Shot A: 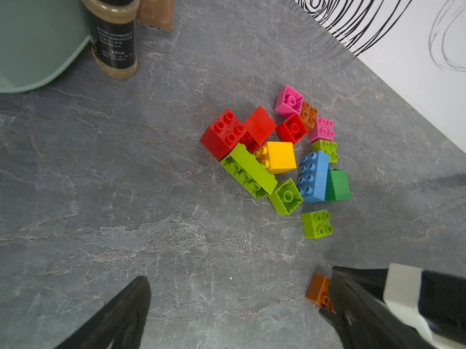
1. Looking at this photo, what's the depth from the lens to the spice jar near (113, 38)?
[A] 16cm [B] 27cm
[A] 16cm
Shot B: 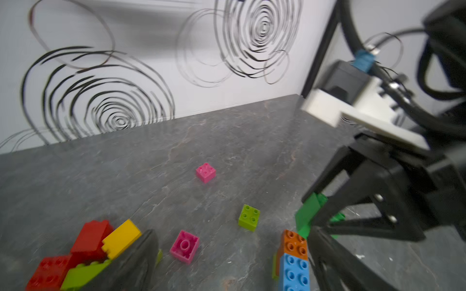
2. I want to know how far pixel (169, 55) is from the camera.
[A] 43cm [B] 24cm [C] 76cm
[A] 43cm
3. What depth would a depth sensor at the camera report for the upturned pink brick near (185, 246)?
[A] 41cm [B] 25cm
[B] 25cm
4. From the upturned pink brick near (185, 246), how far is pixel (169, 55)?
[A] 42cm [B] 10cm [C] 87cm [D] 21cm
[A] 42cm
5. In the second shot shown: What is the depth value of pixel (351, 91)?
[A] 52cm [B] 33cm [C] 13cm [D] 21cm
[C] 13cm
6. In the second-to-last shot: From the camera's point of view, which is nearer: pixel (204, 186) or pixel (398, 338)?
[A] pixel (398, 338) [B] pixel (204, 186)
[A] pixel (398, 338)
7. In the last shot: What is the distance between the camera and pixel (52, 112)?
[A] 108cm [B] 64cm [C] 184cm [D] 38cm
[D] 38cm
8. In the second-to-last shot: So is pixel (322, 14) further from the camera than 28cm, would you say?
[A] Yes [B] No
[A] Yes
